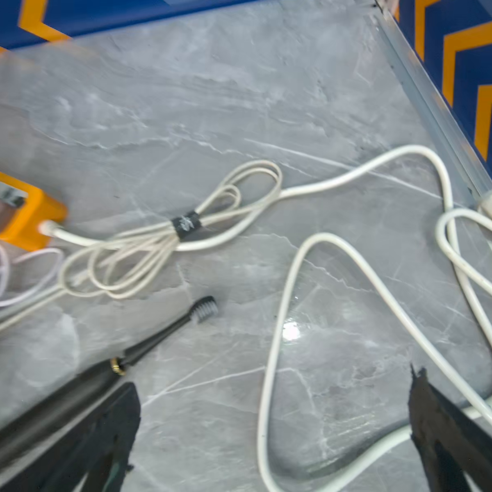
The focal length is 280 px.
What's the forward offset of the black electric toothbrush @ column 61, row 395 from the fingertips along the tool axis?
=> roughly 0.068 m
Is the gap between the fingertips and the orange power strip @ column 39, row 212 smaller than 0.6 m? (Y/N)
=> Y
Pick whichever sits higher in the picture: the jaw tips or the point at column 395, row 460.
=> the jaw tips
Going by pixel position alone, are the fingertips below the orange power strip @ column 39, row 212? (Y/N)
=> Y
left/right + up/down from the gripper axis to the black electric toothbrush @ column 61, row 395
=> left: 0.157 m and down: 0.096 m
